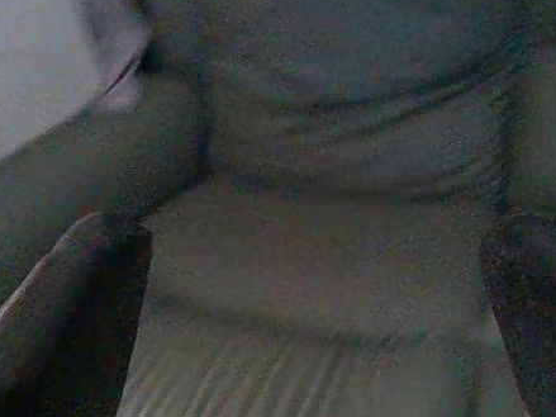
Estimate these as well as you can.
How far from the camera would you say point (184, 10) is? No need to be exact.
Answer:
approximately 95 cm
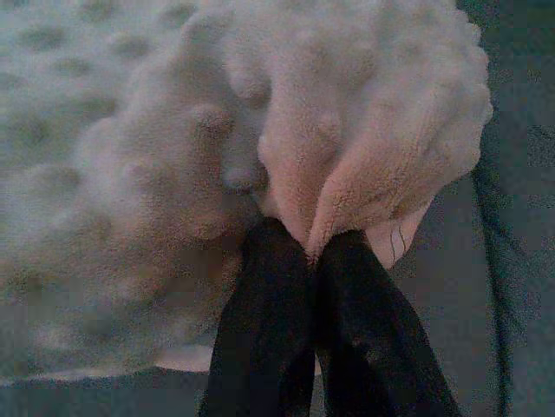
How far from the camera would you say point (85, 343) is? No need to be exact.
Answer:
approximately 8 cm
